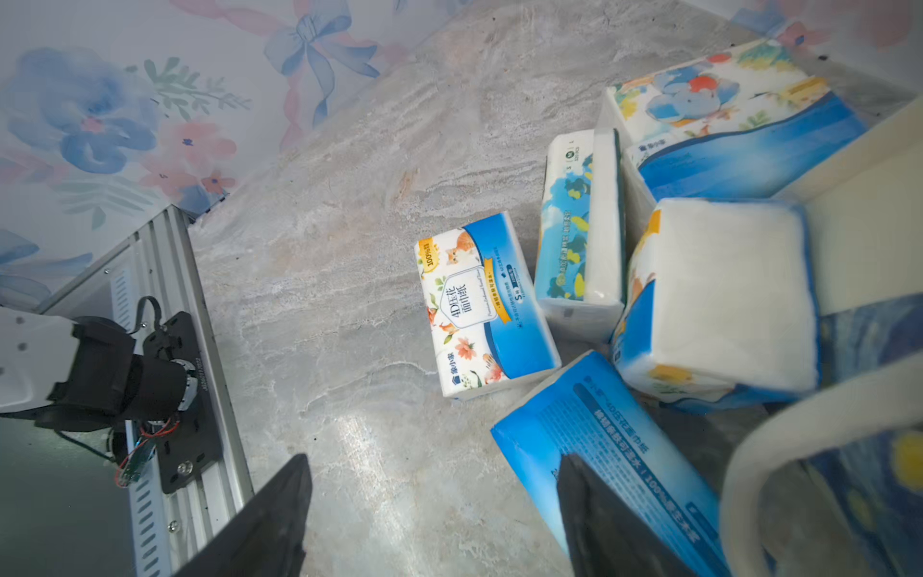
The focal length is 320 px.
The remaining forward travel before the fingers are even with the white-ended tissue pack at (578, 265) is 15.3 cm.
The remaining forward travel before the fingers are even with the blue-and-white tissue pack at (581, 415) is 9.7 cm.
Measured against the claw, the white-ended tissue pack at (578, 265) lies right.
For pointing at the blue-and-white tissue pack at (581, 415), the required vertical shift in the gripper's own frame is down.
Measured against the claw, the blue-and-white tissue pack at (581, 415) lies right.
